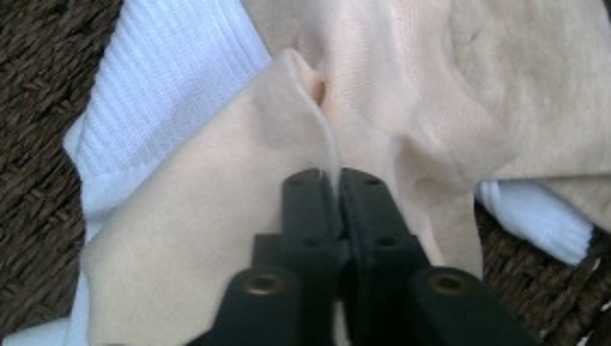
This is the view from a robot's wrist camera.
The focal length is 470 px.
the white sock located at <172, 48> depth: 14 cm.
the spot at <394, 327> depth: 8 cm.
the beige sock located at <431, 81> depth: 13 cm.
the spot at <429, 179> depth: 15 cm.
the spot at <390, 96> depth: 13 cm.
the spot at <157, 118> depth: 14 cm.
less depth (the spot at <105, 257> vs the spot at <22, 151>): The spot at <105, 257>.
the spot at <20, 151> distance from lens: 15 cm.
